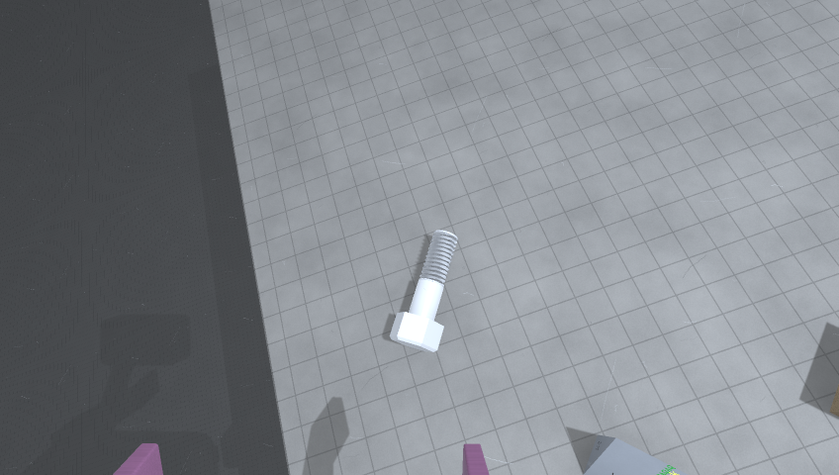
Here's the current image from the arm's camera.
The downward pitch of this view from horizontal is 67 degrees.
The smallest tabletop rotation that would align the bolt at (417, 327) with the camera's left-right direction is 73 degrees.
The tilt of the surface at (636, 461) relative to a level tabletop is 60 degrees.
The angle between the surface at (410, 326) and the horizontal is 0 degrees.
